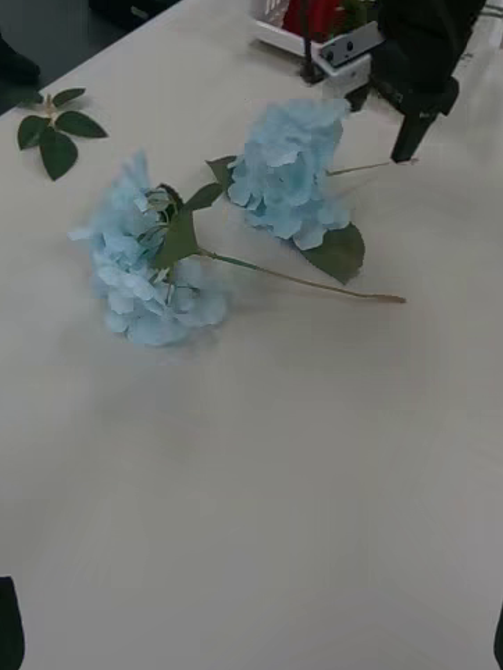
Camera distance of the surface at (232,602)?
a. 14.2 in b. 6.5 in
a.
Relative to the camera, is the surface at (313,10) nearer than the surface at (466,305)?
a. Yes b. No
b.
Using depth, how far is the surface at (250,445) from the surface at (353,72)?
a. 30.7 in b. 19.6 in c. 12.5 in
c.
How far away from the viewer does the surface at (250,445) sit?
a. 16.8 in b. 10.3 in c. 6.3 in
a.
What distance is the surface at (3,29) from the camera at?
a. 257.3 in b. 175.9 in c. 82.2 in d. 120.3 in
c.
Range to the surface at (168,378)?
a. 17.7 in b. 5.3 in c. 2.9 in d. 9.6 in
a.
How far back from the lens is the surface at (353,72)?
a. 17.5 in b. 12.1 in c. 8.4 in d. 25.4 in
a.
